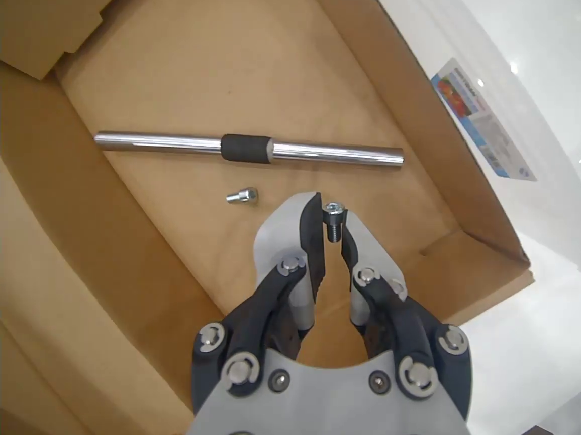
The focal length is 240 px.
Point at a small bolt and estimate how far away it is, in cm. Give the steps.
Location: (333, 221)
Edge pixels: (334, 202), (334, 243)
Apparent size = 243 - 202 = 41 px
Real size ≈ 2.2 cm
Distance = focal length × real size / apparent size = 240 × 2.2 / 41 = 12.9 cm
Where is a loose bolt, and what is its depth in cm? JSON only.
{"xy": [241, 196], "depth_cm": 17.0}
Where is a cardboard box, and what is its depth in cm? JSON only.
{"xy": [165, 74], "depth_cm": 16.6}
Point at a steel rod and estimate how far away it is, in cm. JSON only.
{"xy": [246, 148], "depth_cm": 16.0}
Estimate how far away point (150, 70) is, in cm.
16.6
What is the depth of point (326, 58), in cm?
15.5
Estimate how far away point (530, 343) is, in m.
0.20
